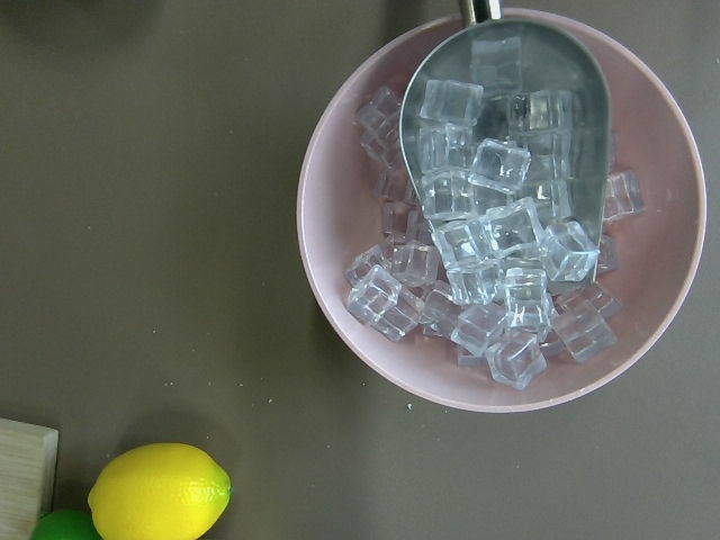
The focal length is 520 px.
How far does the camera sit from point x=414, y=417?
A: 14.4in
B: 7.0in
C: 29.8in
D: 3.4in
A

If you measured from the camera, would point x=601, y=188 or point x=403, y=284 be closer?
A: point x=601, y=188
B: point x=403, y=284
A

Can you tell how far point x=271, y=63 is from the camera?
A: 62.0in
B: 14.3in
C: 29.8in
B

Any idea how far point x=113, y=465 is from point x=271, y=63?
A: 11.4in
B: 20.5in
A

What distance separates point x=113, y=465 from the camera?
A: 13.4in
B: 19.8in
A

How long would a straight line from point x=403, y=284 to point x=628, y=120 be?
A: 5.9in
B: 12.8in
C: 8.7in
D: 18.8in
A

Distance of point x=628, y=120 from the lens?
A: 18.3in
B: 6.6in
C: 11.0in
D: 30.5in
C

Point x=539, y=204 — depth?
A: 22.6in
B: 10.4in
C: 4.8in
D: 2.2in
B

